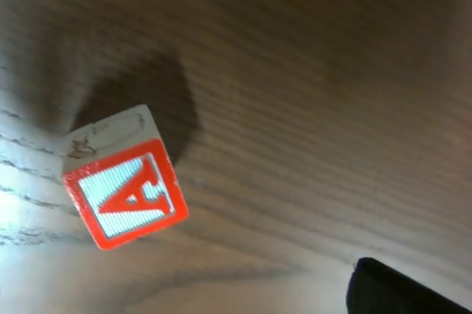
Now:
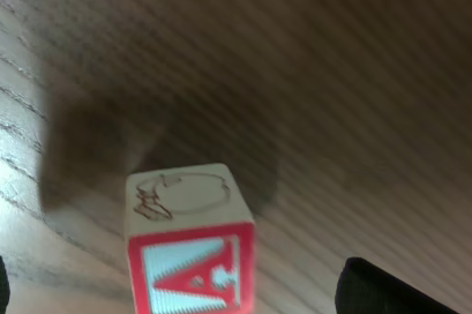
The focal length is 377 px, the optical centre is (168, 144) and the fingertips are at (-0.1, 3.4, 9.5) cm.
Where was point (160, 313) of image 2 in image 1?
[113, 233]
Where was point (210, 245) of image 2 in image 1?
[133, 166]
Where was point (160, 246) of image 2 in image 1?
[91, 177]
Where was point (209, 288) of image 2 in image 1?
[144, 202]
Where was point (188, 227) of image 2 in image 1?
[108, 156]
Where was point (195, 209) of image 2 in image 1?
[115, 142]
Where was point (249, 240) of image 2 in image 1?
[162, 154]
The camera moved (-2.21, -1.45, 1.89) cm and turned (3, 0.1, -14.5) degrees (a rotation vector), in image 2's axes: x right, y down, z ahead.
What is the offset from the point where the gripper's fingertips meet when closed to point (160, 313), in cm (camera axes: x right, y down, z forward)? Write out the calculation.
Same point in image 1: (113, 233)
Lens distortion: small
With the camera's turn undone = (113, 233) rotated by (-3, -0.1, 14.5) degrees = (88, 237)
Shift in y = 237 - 313 = -76 px
Pixels from centre = 237 - 144 = 93 px
Depth = (focal length * move down - pixels from centre * move ahead) / shift = (377 * (-1.45) - 93 * 1.89) / (-76) = (-546.65 - 175.77) / (-76) = -722.42 / (-76) = 9.5 cm
Right of the camera = (x - centre x) * depth / focal length = (160 - 168) * 9.5 / 377 = -0.2 cm
Down from the camera = (y - centre y) * depth / focal length = (313 - 144) * 9.5 / 377 = 4.3 cm
Offset = (right, down, depth) - fingertips = (-0.2, 4.3, 9.5) - (-0.1, 3.4, 9.5) = (-0.1, 0.9, 0.0) cm
Between the fingers? yes
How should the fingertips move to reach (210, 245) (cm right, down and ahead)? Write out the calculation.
Same point in image 1: (133, 166)
Lens distortion: small
With the camera's turn undone = (133, 166) rotated by (-3, -0.1, 14.5) degrees = (125, 176)
Shift in x = 125 - 210 = -85 px
Pixels from centre = 125 - 168 = -43 px
Depth = (focal length * move right - pixels from centre * move ahead) / shift = (377 * (-2.21) - (-43) * 1.89) / (-85) = (-833.17 - (-81.27)) / (-85) = -751.9 / (-85) = 8.8 cm
Right of the camera = (x - centre x) * depth / focal length = (210 - 168) * 8.8 / 377 = 1.0 cm
Down from the camera = (y - centre y) * depth / focal length = (245 - 144) * 8.8 / 377 = 2.4 cm
Offset = (right, down, depth) - fingertips = (1.0, 2.4, 8.8) - (-0.1, 3.4, 9.5) = (1.1, -1.0, -0.7) cm
Between the fingers? maybe
